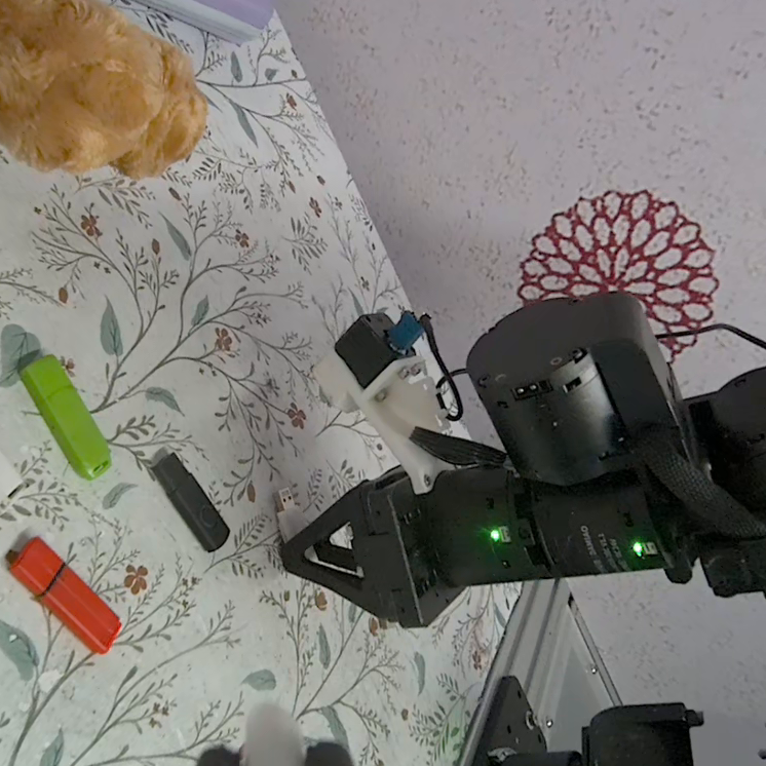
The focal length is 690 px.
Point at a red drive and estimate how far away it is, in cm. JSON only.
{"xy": [40, 569], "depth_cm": 29.8}
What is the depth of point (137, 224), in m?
0.43
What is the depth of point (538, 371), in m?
0.26
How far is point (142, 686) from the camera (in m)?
0.32
